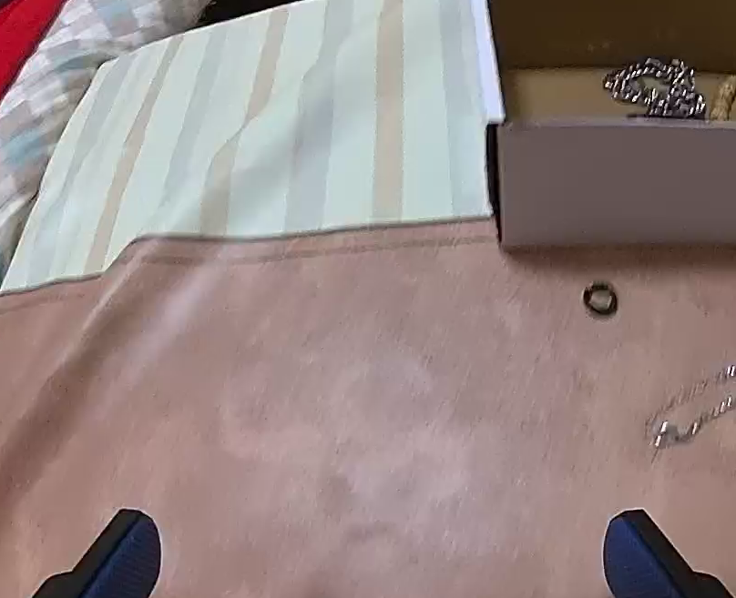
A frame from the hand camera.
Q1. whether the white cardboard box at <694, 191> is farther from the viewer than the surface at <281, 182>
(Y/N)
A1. N

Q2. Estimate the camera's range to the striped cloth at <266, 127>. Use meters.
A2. 0.273 meters

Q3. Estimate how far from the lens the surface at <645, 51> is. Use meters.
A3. 0.245 meters

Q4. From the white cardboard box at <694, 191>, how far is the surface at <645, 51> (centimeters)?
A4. 12.0 centimeters

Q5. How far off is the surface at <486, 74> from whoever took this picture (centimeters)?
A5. 17.3 centimeters

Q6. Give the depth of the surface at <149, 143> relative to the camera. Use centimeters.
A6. 30.7 centimeters

